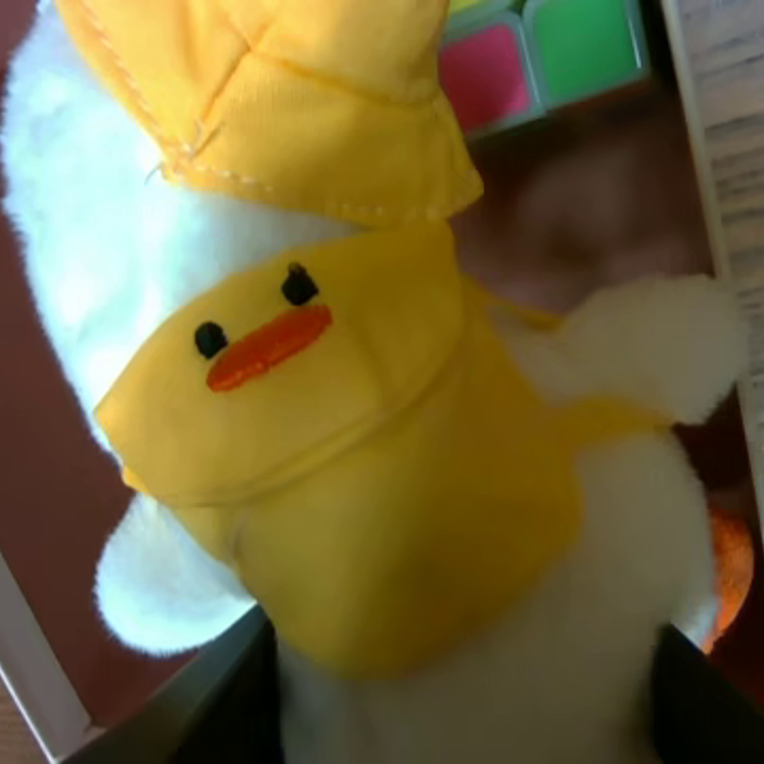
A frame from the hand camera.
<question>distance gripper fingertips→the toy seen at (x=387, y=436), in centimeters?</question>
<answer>3.9 centimeters</answer>
